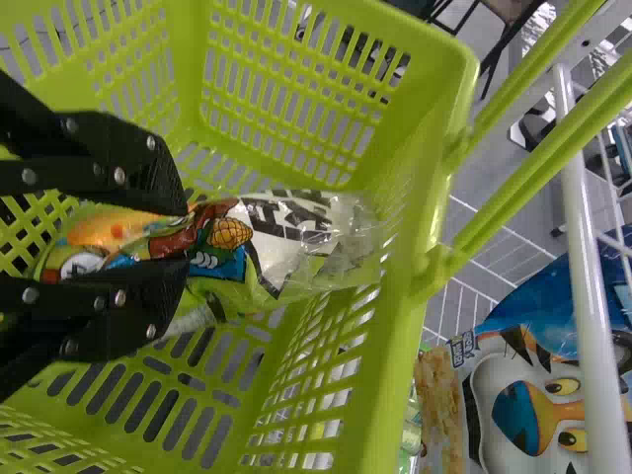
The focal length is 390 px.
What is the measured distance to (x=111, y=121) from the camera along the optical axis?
0.125m

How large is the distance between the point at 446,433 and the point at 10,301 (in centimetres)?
36.4

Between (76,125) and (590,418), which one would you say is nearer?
(76,125)

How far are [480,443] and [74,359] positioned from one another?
0.324m

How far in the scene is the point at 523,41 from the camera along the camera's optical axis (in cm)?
297.0

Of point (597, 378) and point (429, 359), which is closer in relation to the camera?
point (597, 378)

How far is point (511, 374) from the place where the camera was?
33.4 centimetres

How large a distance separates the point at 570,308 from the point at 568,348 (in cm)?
3.2

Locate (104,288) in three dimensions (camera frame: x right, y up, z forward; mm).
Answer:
(-68, -17, 122)

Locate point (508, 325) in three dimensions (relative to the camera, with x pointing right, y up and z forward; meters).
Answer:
(0.178, -0.086, 0.367)

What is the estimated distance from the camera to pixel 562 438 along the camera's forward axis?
0.941ft

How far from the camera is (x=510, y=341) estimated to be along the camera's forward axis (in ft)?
1.153

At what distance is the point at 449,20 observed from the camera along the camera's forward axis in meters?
2.492

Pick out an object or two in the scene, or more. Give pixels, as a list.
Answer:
- crumpled bag [286,238]

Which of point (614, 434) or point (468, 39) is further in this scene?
point (468, 39)

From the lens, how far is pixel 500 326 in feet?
1.227

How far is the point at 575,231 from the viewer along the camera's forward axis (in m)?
0.192

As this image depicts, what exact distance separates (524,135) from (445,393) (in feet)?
7.399
